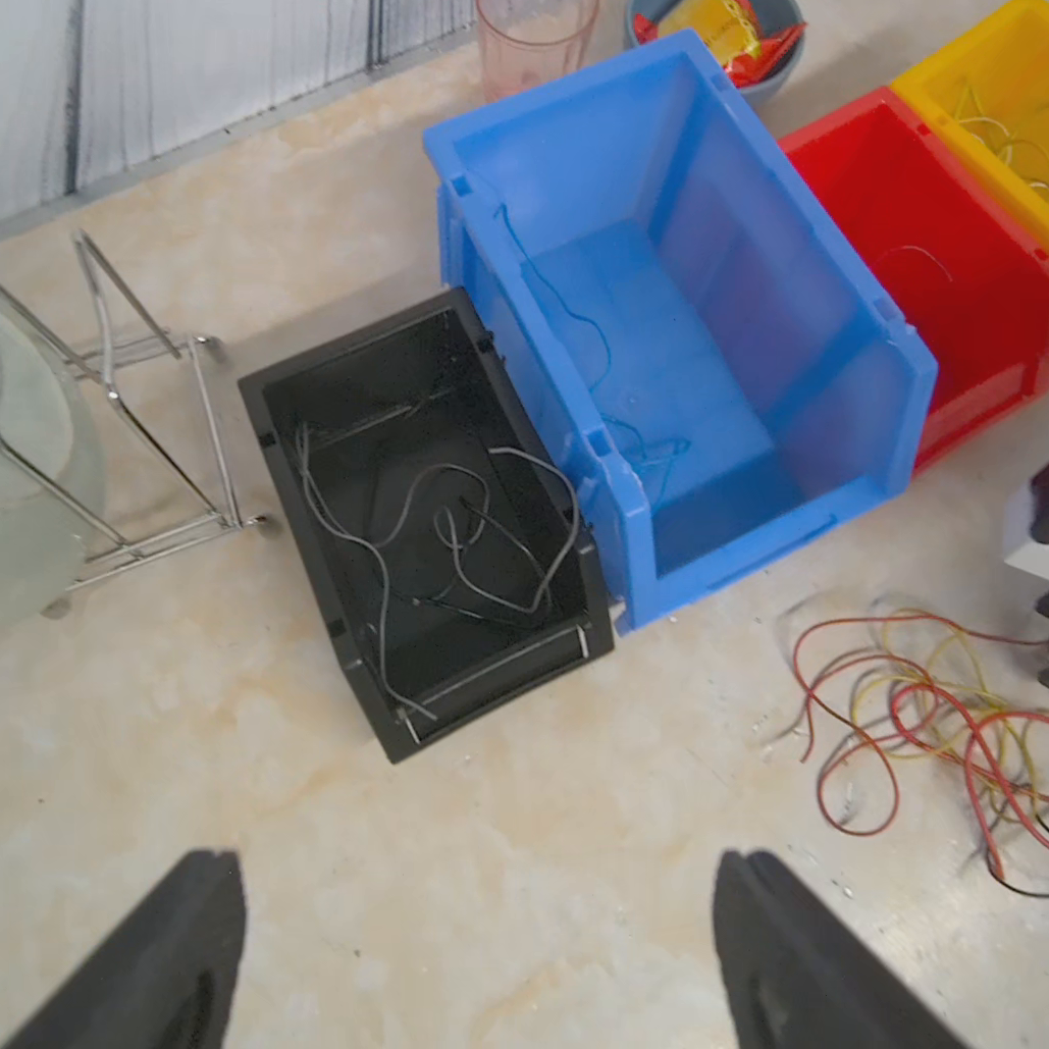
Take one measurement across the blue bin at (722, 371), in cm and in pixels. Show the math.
True size ≈ 23.7 cm
Opposite edges: (568, 78), (802, 544)
Size in pixels = √((802 − 568)² + (544 − 78)²) = 521 px
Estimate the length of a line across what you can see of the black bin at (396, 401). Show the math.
True size ≈ 18.0 cm
Opposite edges: (349, 335), (508, 700)
Size in pixels = √((508 − 349)² + (700 − 335)²) = 398 px
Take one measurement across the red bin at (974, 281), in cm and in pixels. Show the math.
True size ≈ 17.7 cm
Opposite edges: (874, 90), (1009, 412)
Size in pixels = √((1009 − 874)² + (412 − 90)²) = 349 px
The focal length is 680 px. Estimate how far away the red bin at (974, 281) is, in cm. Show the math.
Distance from the camera = focal length × true size ÷ size in pixels = 680 × 17.7 ÷ 349 = 34.5 cm
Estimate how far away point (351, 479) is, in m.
0.382
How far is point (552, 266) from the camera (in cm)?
42.2
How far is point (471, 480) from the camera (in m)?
0.382
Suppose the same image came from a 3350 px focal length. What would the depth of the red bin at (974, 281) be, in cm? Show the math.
Distance from the camera = focal length × true size ÷ size in pixels = 3350 × 17.7 ÷ 349 = 169.9 cm
